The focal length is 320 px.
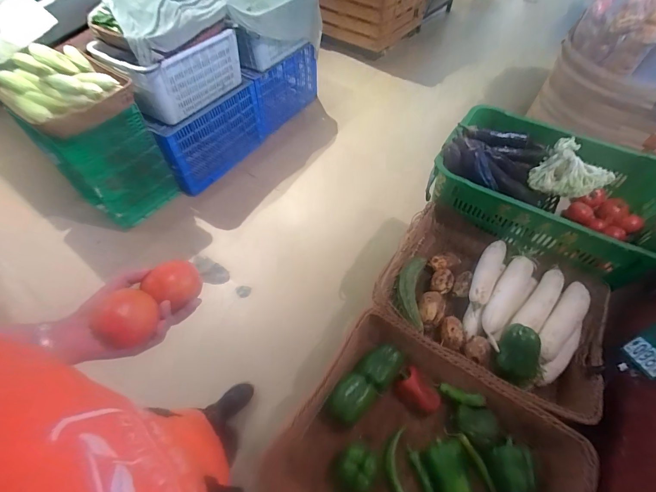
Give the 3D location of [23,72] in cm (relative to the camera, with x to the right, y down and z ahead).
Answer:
(-120.8, -69.1, 125.5)

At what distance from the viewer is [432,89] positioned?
7.626 ft

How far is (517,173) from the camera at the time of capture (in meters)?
0.930

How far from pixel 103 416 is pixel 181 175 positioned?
5.618ft

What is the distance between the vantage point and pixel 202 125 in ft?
5.477

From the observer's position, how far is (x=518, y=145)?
94.4 cm

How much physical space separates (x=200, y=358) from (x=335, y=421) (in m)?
1.095

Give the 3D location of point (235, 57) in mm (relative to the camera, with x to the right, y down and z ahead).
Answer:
(-479, -973, 1630)

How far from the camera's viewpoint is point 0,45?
128.7 centimetres

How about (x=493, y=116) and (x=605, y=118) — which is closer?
(x=493, y=116)

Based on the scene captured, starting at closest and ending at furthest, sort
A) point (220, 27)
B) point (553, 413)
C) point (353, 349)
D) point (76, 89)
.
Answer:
1. point (553, 413)
2. point (353, 349)
3. point (76, 89)
4. point (220, 27)

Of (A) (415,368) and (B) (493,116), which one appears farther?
(B) (493,116)

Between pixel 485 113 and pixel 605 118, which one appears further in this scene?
pixel 605 118

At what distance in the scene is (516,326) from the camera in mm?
670

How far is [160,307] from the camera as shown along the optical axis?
0.389 metres

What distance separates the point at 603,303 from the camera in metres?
0.755

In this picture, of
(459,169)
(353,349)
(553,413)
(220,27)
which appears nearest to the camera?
(553,413)

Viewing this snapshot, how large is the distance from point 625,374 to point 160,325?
0.865 metres

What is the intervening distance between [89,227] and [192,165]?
1.991ft

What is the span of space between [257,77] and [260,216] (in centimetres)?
83.3

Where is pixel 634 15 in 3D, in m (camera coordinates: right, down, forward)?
(1.103, -0.830, 1.136)

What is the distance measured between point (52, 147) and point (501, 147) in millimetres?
1853

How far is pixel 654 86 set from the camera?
116.8 cm
